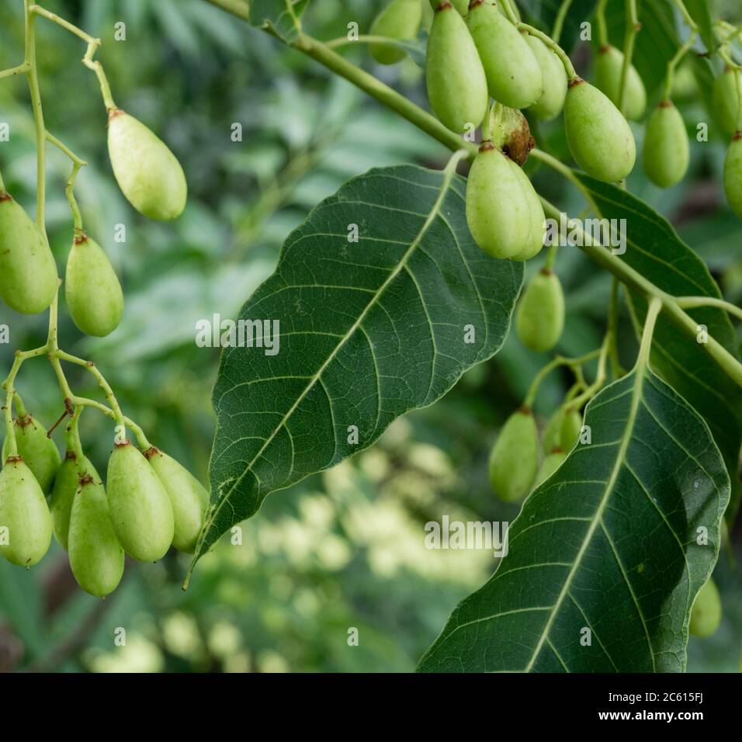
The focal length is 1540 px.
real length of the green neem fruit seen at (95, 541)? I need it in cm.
About 2.0 cm.
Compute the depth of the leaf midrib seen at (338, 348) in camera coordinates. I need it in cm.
About 26.1 cm.
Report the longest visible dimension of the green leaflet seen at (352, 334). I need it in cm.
About 7.9 cm.
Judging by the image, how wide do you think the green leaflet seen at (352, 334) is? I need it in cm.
About 3.5 cm.
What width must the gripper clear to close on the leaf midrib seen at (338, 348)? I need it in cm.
About 0.1 cm.
